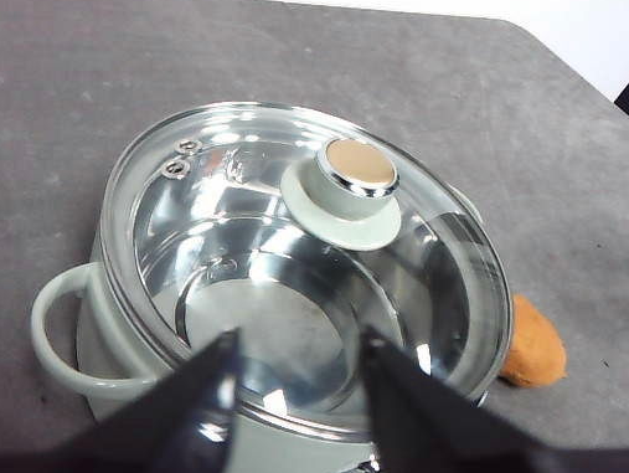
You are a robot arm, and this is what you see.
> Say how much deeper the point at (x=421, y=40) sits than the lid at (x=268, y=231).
The point at (x=421, y=40) sits 0.515 m further back.
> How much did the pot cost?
I can't tell the pot's price from the photo.
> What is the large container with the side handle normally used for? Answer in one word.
Cooking
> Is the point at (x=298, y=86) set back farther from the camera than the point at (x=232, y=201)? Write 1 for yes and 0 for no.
1
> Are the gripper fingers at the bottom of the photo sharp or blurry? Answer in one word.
Blurry
